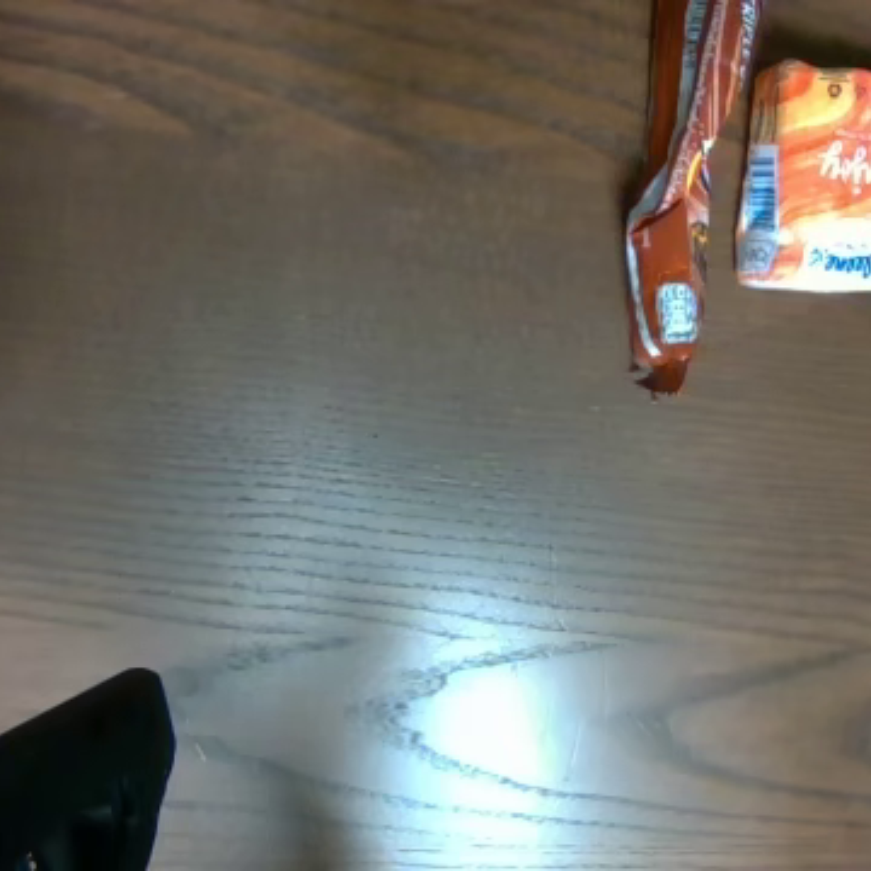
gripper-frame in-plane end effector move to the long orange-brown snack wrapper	4.9cm right, 7.3cm up.
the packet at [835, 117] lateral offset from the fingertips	9.6cm right.
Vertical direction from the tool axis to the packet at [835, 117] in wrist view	Up.
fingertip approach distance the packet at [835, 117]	20.6cm.
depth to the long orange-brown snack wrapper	24.6cm.
